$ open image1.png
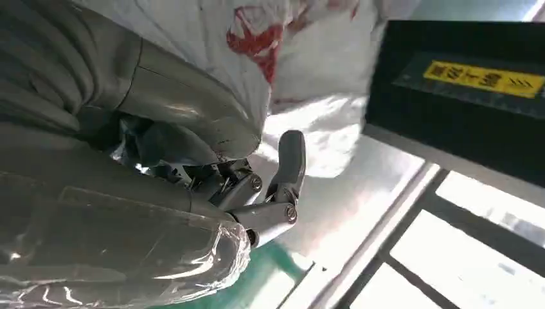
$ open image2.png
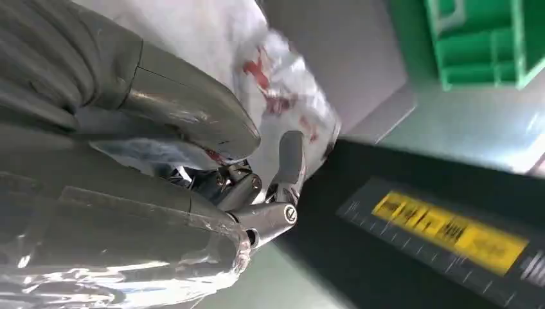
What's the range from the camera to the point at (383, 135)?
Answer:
37.8 centimeters
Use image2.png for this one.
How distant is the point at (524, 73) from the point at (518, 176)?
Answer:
29.6 centimeters
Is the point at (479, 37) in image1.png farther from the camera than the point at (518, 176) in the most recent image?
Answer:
Yes
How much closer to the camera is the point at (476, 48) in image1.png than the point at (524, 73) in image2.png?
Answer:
11.4 centimeters
